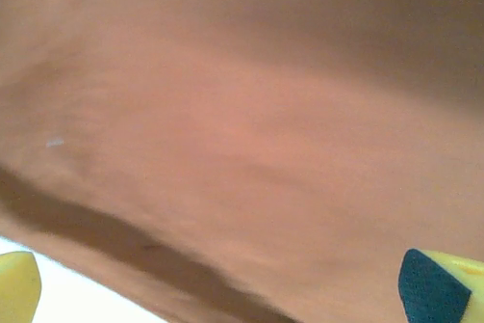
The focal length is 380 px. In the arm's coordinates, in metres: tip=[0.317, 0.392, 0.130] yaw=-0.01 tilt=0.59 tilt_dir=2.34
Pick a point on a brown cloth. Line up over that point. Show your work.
Brown cloth: at (221, 98)
Spot straight below the gripper: (315, 185)
Offset right in the picture ≈ -0.053 m
Offset up in the picture ≈ 0.046 m
Picture right, in the arm's axes = (cos(yaw), sin(yaw)) = (cos(-0.01), sin(-0.01)) = (1.000, -0.010)
Picture up, in the arm's axes = (-sin(yaw), cos(yaw)) = (0.010, 1.000)
Move = offset right × picture right + offset up × picture up = -0.053 × (1.000, -0.010) + 0.046 × (0.010, 1.000) = (-0.053, 0.047) m
Target = tip + move = (0.317, 0.392) + (-0.053, 0.047) = (0.264, 0.439) m
Length of the move = √((-0.053)² + 0.047²) = 0.071 m
Lined up before the move (within 0.02 m)? 0.071 ≥ 0.02, so no
